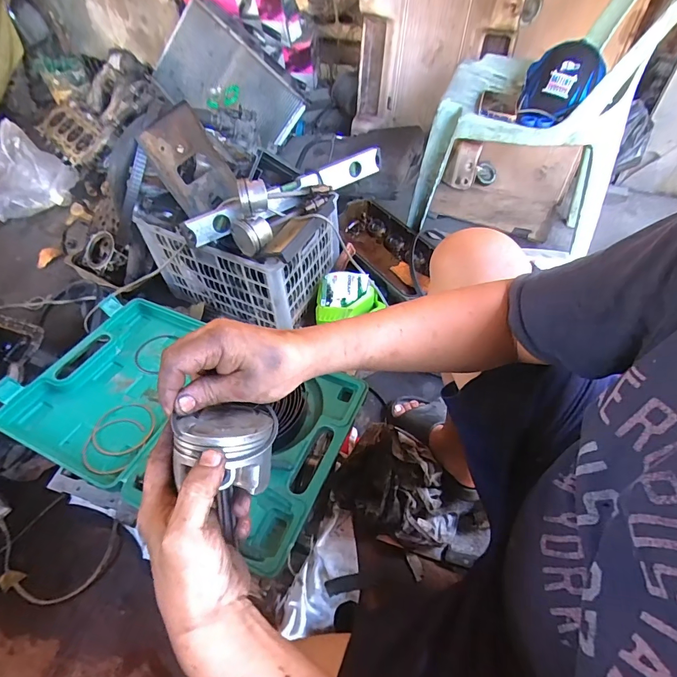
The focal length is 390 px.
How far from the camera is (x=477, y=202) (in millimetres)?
1318

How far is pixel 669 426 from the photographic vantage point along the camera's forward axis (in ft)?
0.831

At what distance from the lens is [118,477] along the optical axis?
1.562 feet

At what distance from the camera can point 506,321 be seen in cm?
37.2

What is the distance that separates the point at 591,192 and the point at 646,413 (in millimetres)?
881

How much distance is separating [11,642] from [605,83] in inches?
55.53

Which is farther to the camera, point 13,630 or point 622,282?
point 13,630

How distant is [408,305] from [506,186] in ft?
3.896

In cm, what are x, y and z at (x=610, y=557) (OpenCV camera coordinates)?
(18.2, 14.7, 26.2)

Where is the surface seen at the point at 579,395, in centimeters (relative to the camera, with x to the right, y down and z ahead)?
(25.4, 6.0, 41.2)

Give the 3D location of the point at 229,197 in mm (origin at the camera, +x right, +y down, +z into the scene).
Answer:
(-242, -314, 867)

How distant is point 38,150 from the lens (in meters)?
1.360

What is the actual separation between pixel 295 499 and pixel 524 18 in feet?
4.341

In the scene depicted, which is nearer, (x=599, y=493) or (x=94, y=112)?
(x=599, y=493)

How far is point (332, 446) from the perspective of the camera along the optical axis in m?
0.491

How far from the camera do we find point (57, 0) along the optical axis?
170.9 centimetres

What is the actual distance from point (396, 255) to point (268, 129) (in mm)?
641

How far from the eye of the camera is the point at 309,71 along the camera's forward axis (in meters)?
1.630

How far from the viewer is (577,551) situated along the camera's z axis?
307mm

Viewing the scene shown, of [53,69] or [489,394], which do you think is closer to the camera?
[489,394]

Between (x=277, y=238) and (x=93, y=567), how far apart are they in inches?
28.26

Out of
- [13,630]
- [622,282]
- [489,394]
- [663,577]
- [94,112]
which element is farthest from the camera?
[94,112]

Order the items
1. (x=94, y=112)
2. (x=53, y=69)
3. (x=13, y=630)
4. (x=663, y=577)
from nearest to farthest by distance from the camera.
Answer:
(x=663, y=577) → (x=13, y=630) → (x=94, y=112) → (x=53, y=69)
